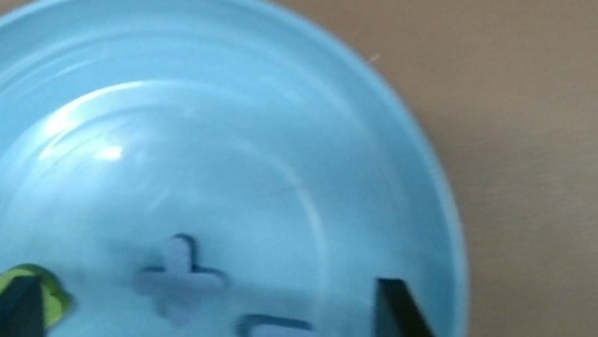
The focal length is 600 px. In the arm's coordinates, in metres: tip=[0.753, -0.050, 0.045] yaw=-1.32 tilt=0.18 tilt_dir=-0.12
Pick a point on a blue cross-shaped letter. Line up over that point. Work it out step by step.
Blue cross-shaped letter: at (176, 286)
Spot straight below the gripper: (208, 278)
Gap right in the image ~ -0.011 m
Gap up in the image ~ -0.002 m
Image right, in the arm's axes = (cos(yaw), sin(yaw)) = (cos(-1.32), sin(-1.32)) = (0.248, -0.969)
Image up, in the arm's axes = (-sin(yaw), cos(yaw)) = (0.969, 0.248)
Move = gap right * image right + gap up * image up = -0.011 * (0.248, -0.969) + (-0.002) * (0.969, 0.248) = (-0.005, 0.010) m
New position = tip + move = (0.753, -0.050) + (-0.005, 0.010) = (0.748, -0.040) m
Distance to move = sqrt((-0.005)**2 + 0.010**2) = 0.011 m
Lined up before moving (within 0.02 m)? 0.011 < 0.02, so yes
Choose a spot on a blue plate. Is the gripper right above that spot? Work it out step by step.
Blue plate: at (115, 119)
Spot straight below the gripper: (208, 278)
Gap right in the image ~ -0.031 m
Gap up in the image ~ 0.055 m
Image right, in the arm's axes = (cos(yaw), sin(yaw)) = (cos(-1.32), sin(-1.32)) = (0.248, -0.969)
Image up, in the arm's axes = (-sin(yaw), cos(yaw)) = (0.969, 0.248)
Move = gap right * image right + gap up * image up = -0.031 * (0.248, -0.969) + 0.055 * (0.969, 0.248) = (0.046, 0.044) m
New position = tip + move = (0.753, -0.050) + (0.046, 0.044) = (0.799, -0.006) m
Distance to move = sqrt(0.046**2 + 0.044**2) = 0.064 m
Lined up (within 0.02 m)? 0.064 >= 0.02, so no
